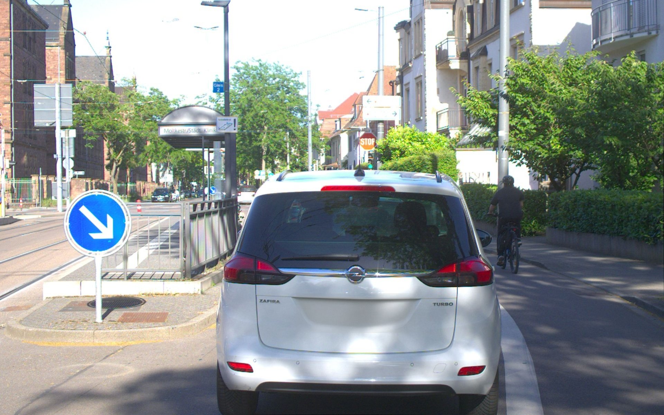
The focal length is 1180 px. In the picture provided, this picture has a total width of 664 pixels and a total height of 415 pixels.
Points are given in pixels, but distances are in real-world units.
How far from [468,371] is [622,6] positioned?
31277 millimetres

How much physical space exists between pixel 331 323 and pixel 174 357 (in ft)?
14.0

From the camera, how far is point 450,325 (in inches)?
273

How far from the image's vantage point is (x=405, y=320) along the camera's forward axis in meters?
6.78

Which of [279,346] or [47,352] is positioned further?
[47,352]

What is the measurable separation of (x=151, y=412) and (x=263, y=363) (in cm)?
146

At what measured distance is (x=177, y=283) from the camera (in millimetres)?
14695

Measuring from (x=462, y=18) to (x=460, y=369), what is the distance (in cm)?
5840

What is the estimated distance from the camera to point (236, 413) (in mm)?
7506

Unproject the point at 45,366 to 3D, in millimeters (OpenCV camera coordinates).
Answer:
(-2390, 1362, 9969)

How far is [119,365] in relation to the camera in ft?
32.6

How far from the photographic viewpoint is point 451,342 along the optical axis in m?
6.93

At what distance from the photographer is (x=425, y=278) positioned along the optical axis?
6.90 m

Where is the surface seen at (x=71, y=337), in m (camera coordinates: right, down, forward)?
(-2.46, 1.27, 11.26)

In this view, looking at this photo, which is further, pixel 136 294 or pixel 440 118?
pixel 440 118

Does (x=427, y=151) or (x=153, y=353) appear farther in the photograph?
(x=427, y=151)

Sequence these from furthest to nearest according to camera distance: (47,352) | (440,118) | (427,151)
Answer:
(440,118) → (427,151) → (47,352)

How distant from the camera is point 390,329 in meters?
6.91

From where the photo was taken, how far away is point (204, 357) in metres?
10.5

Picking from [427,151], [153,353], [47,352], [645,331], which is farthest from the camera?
[427,151]

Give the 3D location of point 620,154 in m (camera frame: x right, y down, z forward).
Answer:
(6.30, -1.05, 25.62)

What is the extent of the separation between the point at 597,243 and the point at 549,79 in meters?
7.21

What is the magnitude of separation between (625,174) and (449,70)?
38.2 metres
